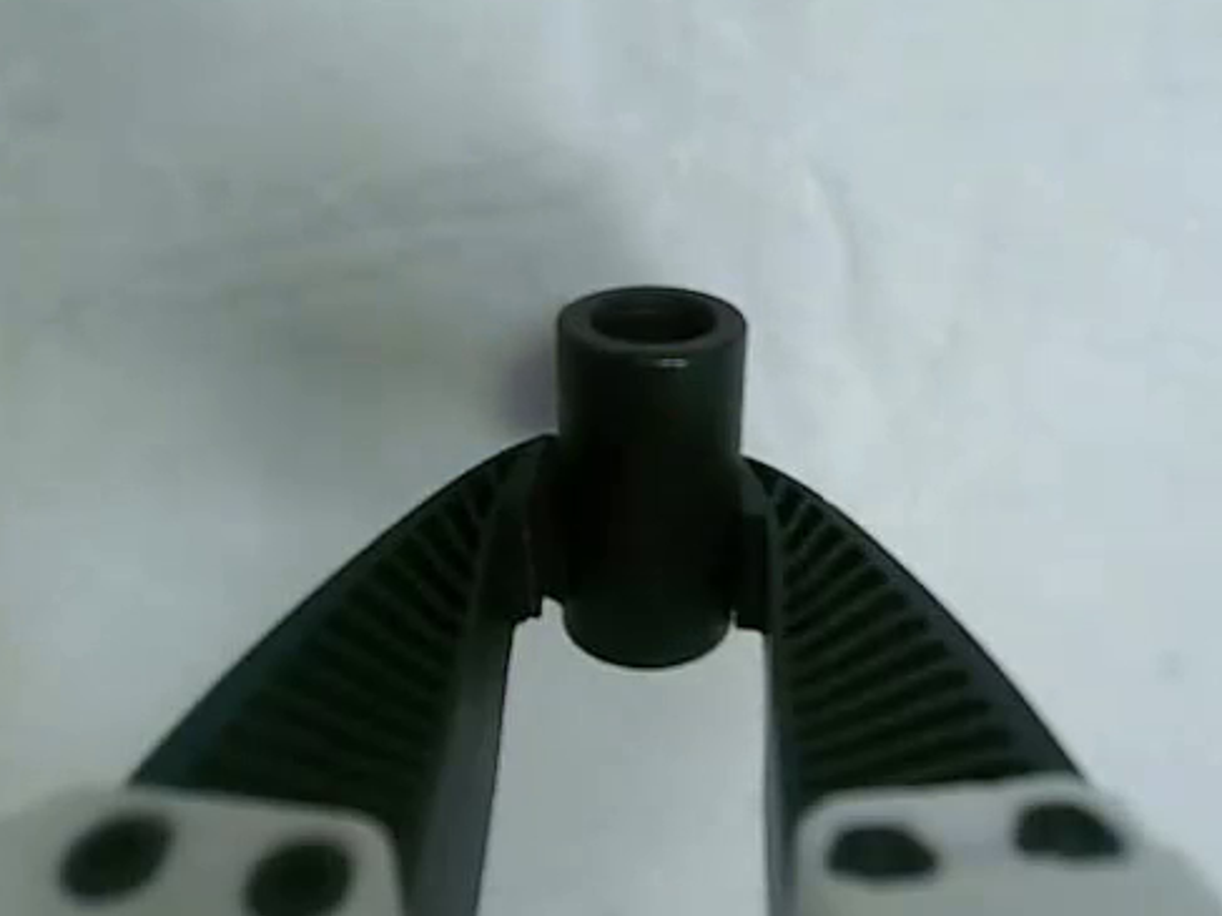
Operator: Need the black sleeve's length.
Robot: 1.7 inches.
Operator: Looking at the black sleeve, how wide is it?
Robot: 0.8 inches.
